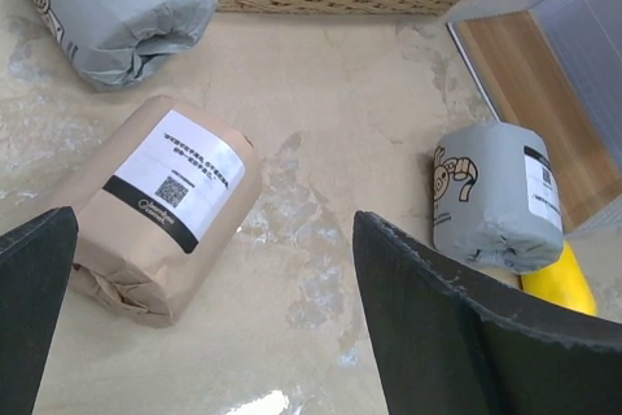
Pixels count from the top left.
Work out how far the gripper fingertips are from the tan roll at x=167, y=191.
0.134 metres.
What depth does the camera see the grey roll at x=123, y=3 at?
0.327 metres.
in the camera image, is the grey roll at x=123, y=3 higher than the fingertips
Yes.
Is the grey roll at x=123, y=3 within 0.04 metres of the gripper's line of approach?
No.
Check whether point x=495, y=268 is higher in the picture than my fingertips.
No.
